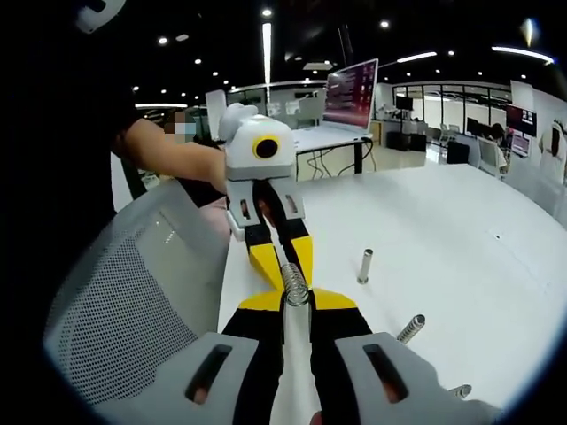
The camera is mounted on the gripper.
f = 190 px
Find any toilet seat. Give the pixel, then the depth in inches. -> no toilet seat in view
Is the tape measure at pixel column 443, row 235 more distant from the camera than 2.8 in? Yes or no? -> tape measure not found
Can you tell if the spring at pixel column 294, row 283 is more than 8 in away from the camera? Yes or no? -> no
